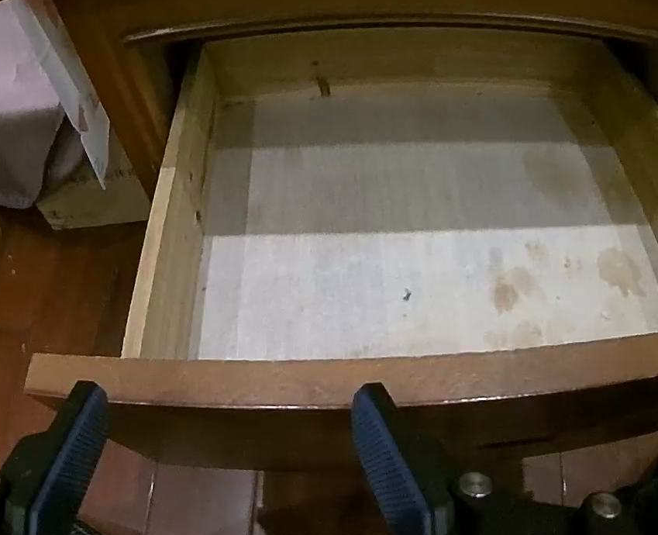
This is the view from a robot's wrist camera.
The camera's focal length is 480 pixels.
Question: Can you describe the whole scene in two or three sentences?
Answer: A wooden drawer has been pulled open, showing a pale bottom with some brownish stains and a tiny dark speck. The furniture has a brown finish and stands over a reddish-brown floor, with some pale fabric at the upper left. Two dark gripper fingers reach in from the bottom of the view.

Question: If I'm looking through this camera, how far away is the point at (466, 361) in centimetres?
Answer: 13.6

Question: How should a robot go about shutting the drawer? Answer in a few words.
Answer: Push its front gently and evenly inward.

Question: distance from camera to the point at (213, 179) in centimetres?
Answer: 34.4

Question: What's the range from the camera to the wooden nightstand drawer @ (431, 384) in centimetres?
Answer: 13.4

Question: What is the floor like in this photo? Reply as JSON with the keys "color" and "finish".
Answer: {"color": "reddish brown", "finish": "smooth and slightly shiny"}

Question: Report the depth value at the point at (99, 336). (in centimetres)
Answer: 56.0

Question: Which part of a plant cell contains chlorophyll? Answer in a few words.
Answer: The chloroplasts

